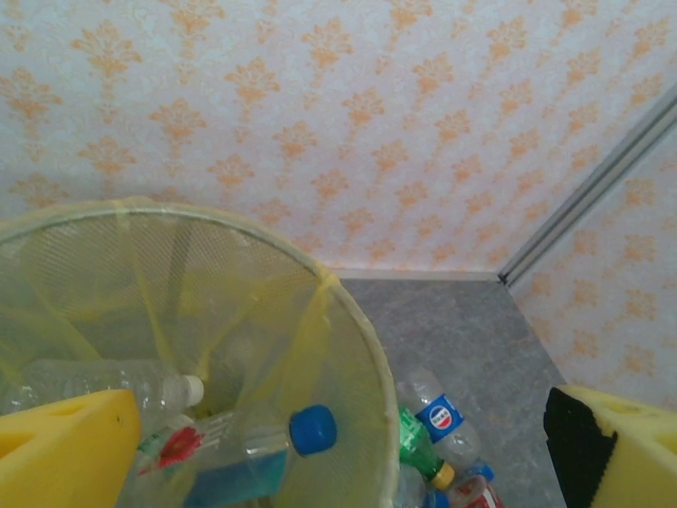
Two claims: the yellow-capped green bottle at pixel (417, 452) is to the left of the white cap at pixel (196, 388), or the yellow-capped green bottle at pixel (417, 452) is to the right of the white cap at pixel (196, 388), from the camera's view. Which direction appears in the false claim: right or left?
left
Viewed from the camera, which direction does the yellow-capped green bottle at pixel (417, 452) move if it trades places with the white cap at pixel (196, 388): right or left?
left
